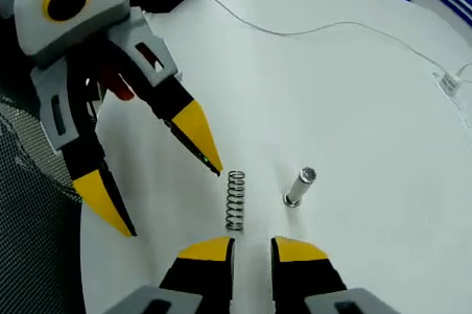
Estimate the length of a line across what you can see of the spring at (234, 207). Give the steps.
Physical size ≈ 5.2 cm
Edges: (234, 230), (236, 171)
Size in pixels = √((236 - 234)² + (230 - 171)²) = 59 px
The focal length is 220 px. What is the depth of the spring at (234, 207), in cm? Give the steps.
Depth = focal length × physical size / size in pixels = 220 × 5.2 / 59 = 19.4 cm
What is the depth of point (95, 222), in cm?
16.6
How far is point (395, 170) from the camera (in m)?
0.211
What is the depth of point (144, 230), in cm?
16.9
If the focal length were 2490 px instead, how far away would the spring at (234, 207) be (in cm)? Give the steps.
Depth = focal length × physical size / size in pixels = 2490 × 5.2 / 59 = 219.5 cm
